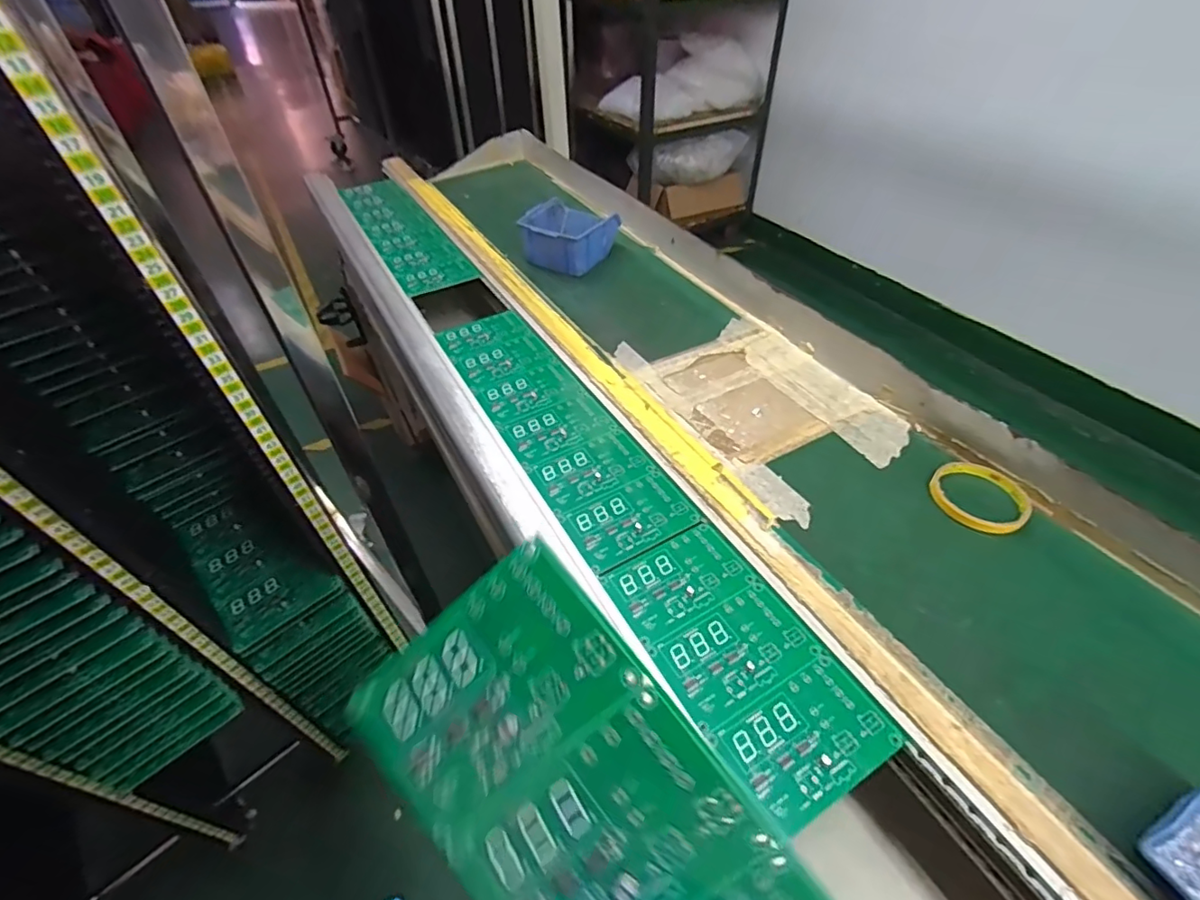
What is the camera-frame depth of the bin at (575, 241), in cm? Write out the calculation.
Opposite edges: (517, 221), (612, 247)
Real span across the line of sight ≈ 16.2 cm
Span in pixels = √((612 − 517)² + (247 − 221)²) = 98 px
Focal length ≈ 550 px
Depth = focal length × real span / span in pixels = 550 × 16.2 / 98 = 90.9 cm
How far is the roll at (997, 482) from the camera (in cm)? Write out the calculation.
Opposite edges: (932, 474), (1028, 522)
Real span across the line of sight ≈ 10.5 cm
Span in pixels = √((1028 − 932)² + (522 − 474)²) = 107 px
Depth = focal length × real span / span in pixels = 550 × 10.5 / 107 = 54.0 cm
